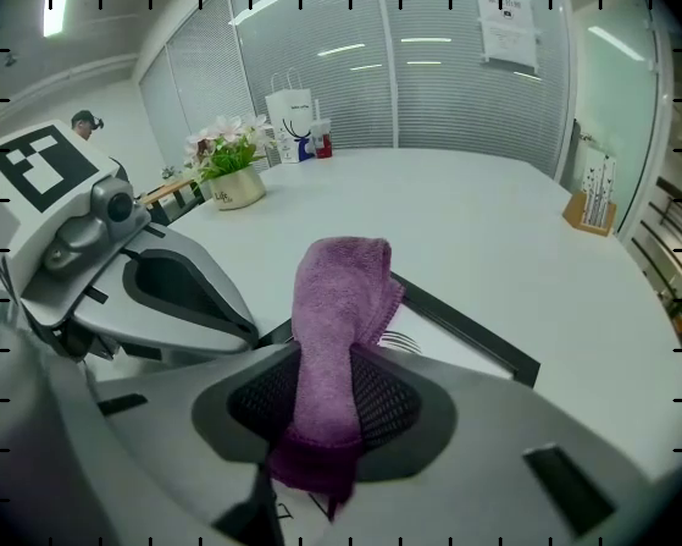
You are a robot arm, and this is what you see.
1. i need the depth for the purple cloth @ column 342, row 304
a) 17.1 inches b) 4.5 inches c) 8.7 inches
b
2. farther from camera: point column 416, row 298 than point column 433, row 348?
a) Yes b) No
a
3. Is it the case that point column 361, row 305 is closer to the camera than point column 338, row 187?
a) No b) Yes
b
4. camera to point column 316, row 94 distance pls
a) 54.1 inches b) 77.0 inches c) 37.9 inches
c
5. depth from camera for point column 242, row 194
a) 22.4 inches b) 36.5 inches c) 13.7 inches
c
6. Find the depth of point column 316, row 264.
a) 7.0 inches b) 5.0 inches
b
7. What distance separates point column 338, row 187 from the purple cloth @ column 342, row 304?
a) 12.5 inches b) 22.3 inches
a
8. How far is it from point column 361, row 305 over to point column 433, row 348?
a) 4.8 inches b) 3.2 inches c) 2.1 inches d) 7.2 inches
c
